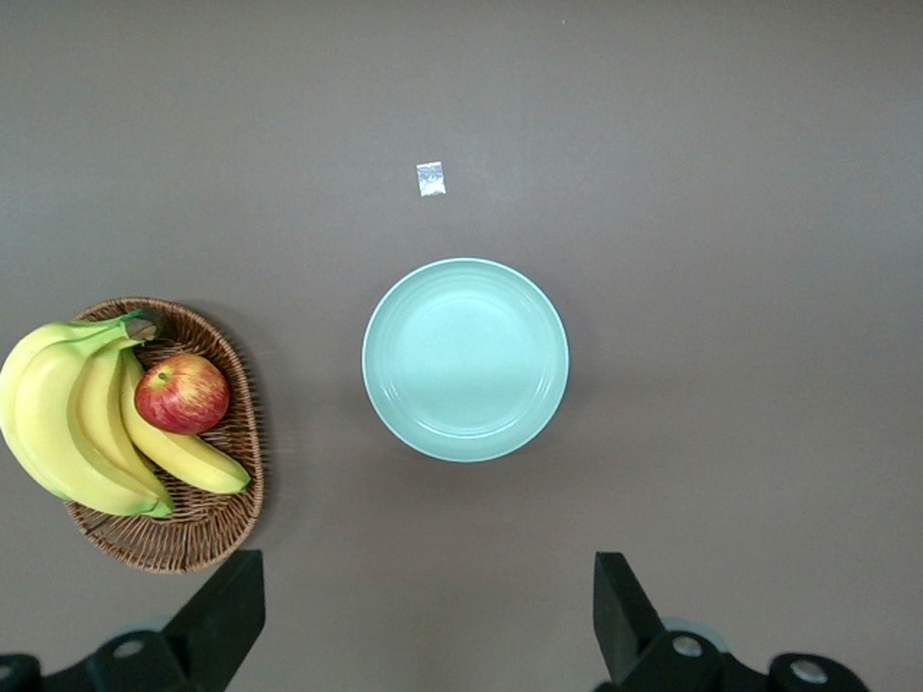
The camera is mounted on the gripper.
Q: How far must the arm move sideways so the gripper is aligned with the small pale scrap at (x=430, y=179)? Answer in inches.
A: Left 1.0 in.
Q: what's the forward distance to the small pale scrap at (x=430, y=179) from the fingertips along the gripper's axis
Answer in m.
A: 0.387 m.
